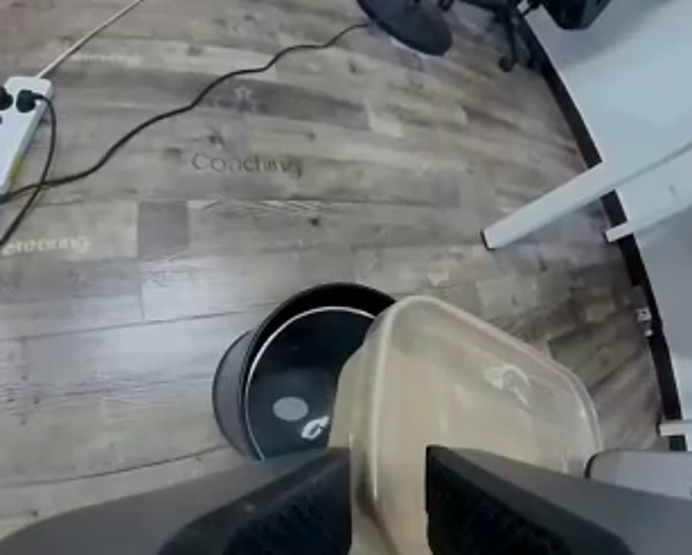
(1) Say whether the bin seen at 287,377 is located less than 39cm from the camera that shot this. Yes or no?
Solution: No.
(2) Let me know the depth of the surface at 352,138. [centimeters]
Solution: 80.3
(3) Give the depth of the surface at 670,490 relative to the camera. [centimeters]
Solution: 11.1
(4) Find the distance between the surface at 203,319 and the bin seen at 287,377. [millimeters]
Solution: 166
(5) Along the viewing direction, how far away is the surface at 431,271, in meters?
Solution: 0.784
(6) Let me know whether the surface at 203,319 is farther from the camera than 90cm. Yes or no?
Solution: No.
